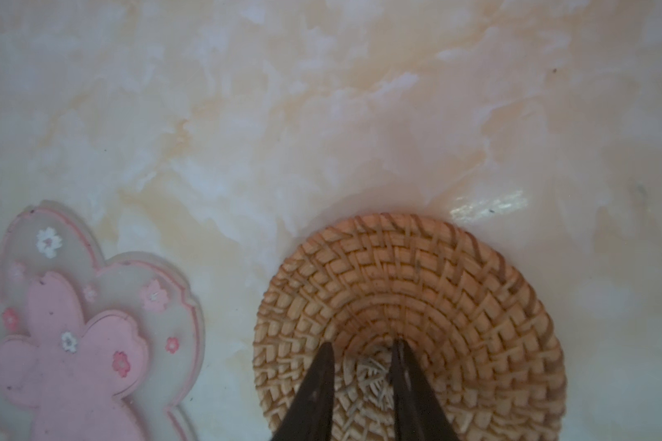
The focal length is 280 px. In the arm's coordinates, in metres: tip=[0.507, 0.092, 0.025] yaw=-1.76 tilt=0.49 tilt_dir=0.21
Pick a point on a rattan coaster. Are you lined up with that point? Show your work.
Rattan coaster: pixel (408, 304)
Going straight down, the gripper lands at: (362, 356)
Offset right in the image ~ 0.016 m
Offset up in the image ~ 0.019 m
Image right, in the arm's axes = (cos(yaw), sin(yaw)) = (cos(-1.76), sin(-1.76)) = (-0.188, -0.982)
Image up, in the arm's axes = (-sin(yaw), cos(yaw)) = (0.982, -0.188)
Move = offset right * image right + offset up * image up = 0.016 * (-0.188, -0.982) + 0.019 * (0.982, -0.188) = (0.016, -0.019) m
Target = tip + move = (0.507, 0.092) + (0.016, -0.019) = (0.523, 0.073) m
Length of the move = sqrt(0.016**2 + (-0.019)**2) = 0.025 m
Lined up (within 0.02 m)? 0.025 >= 0.02, so no
